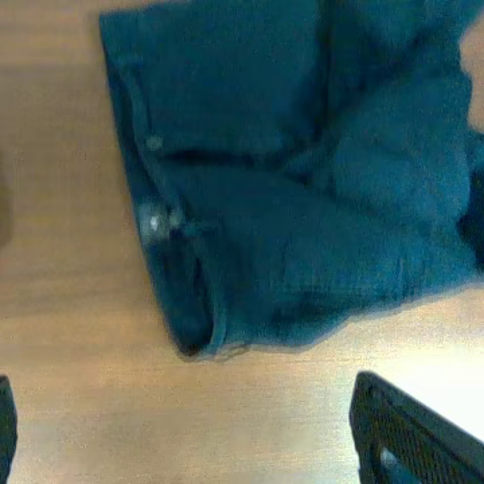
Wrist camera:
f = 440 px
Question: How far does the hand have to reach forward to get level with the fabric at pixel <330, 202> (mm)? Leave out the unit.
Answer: 332

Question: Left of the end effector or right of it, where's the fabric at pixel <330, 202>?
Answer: right

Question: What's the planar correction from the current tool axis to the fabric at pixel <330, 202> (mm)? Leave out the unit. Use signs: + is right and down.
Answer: (140, 81)

